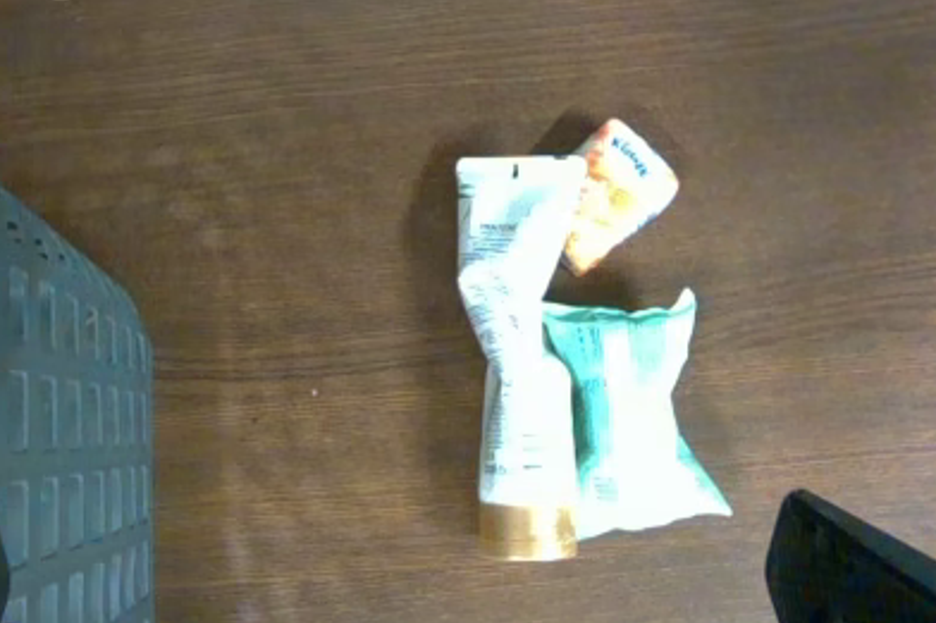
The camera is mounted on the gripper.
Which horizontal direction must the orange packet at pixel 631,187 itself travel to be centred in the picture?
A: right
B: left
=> B
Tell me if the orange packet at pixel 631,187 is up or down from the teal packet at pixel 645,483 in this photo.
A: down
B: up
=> B
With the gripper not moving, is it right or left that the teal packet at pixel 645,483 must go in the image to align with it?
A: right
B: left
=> B
